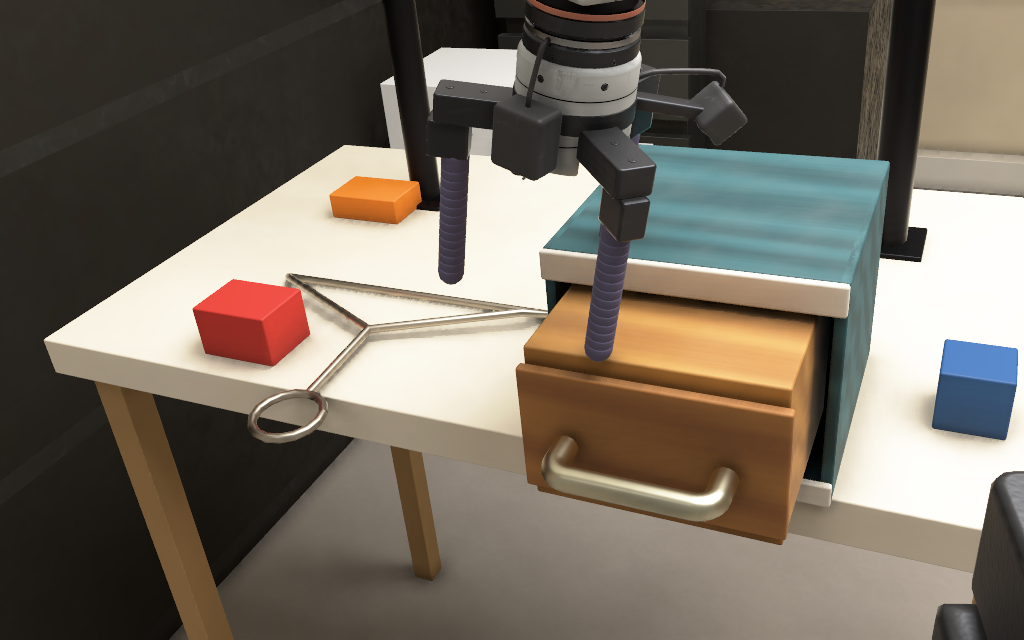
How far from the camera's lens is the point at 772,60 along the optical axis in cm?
220.3

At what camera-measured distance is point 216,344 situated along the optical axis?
2.960ft

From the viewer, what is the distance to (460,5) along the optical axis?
226.5cm

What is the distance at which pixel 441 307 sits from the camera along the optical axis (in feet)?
3.129

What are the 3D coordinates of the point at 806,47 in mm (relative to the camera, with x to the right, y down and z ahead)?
(649, -600, 2159)

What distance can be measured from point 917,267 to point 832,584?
85.9 centimetres

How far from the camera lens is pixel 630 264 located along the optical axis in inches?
24.85

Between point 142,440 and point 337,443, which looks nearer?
point 142,440

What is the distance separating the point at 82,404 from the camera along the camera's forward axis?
141.7cm

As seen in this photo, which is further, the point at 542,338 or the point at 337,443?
the point at 337,443

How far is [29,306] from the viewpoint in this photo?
1313 millimetres

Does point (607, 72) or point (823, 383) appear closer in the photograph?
point (607, 72)

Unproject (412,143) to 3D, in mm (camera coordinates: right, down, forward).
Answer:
(-116, -206, 1145)

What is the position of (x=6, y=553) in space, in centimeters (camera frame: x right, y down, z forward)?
(-68.7, 31.8, 133.3)

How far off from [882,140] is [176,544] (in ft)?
2.823

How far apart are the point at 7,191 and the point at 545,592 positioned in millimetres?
1031

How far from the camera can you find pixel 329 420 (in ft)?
2.788

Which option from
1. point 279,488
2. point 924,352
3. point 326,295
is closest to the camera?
point 924,352

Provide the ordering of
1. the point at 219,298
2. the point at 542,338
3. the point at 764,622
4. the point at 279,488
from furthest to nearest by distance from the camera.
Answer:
the point at 279,488, the point at 764,622, the point at 219,298, the point at 542,338

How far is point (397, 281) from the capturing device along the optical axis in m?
1.010

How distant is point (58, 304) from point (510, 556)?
2.833ft

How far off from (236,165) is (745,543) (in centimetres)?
109.4

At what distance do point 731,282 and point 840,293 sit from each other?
0.213ft
